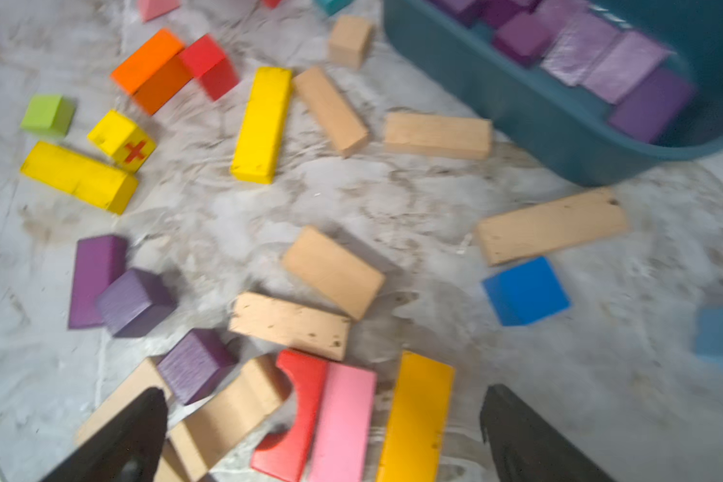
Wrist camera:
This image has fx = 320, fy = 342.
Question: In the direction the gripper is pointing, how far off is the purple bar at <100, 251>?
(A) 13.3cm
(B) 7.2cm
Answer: A

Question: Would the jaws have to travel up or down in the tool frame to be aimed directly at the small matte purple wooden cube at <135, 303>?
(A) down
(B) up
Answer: A

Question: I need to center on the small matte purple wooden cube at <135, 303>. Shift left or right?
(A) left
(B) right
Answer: A

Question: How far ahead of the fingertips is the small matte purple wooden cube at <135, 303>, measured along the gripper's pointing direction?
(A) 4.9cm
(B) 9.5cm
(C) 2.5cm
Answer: B

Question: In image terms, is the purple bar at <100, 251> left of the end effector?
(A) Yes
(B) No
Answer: A

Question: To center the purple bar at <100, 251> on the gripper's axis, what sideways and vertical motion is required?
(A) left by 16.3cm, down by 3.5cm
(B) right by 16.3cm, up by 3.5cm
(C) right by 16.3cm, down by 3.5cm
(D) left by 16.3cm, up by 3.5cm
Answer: A

